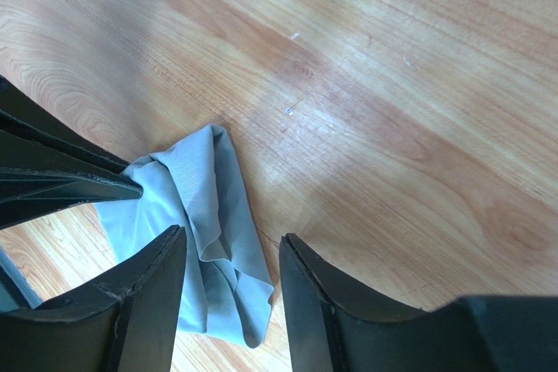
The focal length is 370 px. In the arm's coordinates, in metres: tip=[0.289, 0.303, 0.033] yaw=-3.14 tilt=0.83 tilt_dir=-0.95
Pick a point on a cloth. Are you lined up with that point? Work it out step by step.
Cloth: pixel (187, 176)
Going straight down, the gripper lands at: (244, 230)
Gap right in the image: about -0.019 m
Gap up in the image: about 0.024 m
Image right, in the arm's axes = (cos(yaw), sin(yaw)) = (cos(-3.14), sin(-3.14)) = (-1.000, -0.002)
Image up, in the arm's axes = (-sin(yaw), cos(yaw)) = (0.002, -1.000)
Move = gap right * image right + gap up * image up = -0.019 * (-1.000, -0.002) + 0.024 * (0.002, -1.000) = (0.019, -0.024) m
New position = tip + move = (0.289, 0.303) + (0.019, -0.024) = (0.308, 0.279) m
Length of the move = sqrt(0.019^2 + (-0.024)^2) = 0.031 m
Lined up (within 0.02 m)? 0.031 >= 0.02, so no
